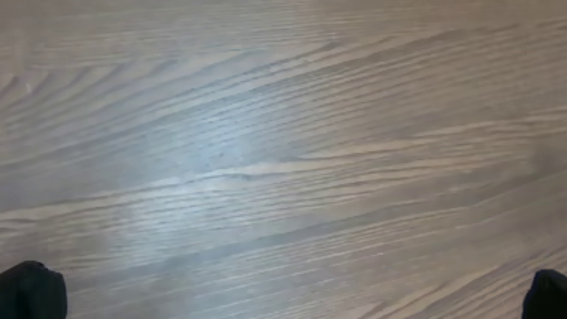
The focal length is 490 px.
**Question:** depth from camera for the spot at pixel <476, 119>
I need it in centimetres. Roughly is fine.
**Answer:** Depth: 58 cm.

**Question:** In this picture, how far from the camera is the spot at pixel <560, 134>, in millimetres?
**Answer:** 617 mm from the camera.

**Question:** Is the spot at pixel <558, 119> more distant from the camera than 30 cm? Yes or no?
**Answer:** Yes

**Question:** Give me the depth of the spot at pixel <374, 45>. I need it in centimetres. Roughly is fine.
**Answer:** 56 cm from the camera.

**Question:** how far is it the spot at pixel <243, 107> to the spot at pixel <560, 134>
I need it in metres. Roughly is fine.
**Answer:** roughly 0.41 m

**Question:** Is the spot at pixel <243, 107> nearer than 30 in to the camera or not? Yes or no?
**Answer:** Yes

